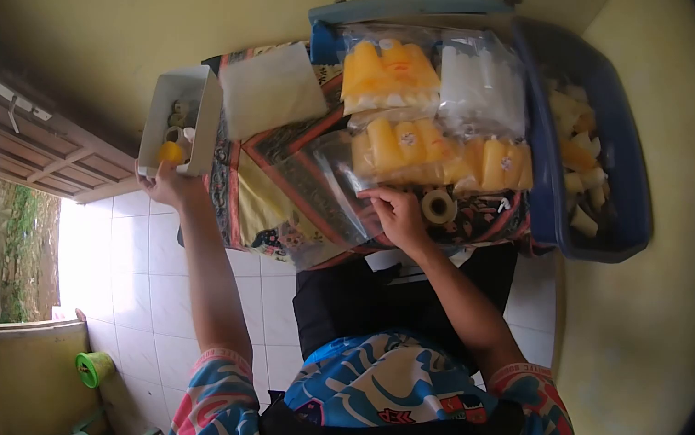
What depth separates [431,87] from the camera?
45.5 cm

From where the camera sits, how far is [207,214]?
1.280ft

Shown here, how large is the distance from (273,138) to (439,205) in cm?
32.4

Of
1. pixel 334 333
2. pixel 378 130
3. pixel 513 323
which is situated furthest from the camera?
pixel 513 323

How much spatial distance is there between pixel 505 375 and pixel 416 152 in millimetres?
379

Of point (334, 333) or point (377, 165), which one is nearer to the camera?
point (377, 165)

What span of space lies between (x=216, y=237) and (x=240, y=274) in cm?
77.4

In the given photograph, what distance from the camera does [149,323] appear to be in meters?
1.08

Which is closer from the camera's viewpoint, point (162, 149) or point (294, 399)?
point (294, 399)

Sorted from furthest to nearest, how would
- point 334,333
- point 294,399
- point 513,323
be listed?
point 513,323 > point 334,333 > point 294,399

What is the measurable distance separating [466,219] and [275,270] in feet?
2.85

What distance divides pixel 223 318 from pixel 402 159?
0.38m

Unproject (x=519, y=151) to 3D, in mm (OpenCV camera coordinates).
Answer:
(327, -117, 451)

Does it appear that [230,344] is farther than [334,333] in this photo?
No

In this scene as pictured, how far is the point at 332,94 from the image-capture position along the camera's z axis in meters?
0.52

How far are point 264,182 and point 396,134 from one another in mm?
247

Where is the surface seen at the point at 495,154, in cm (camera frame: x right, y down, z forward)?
(26.9, -10.8, 45.1)

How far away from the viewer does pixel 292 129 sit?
51.1 centimetres

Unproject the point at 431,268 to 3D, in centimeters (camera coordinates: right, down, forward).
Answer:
(13.2, 7.9, 42.4)

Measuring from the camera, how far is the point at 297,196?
49.0cm

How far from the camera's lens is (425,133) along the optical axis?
453 mm

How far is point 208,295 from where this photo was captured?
37.7cm

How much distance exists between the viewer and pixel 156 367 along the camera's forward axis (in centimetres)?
104.4
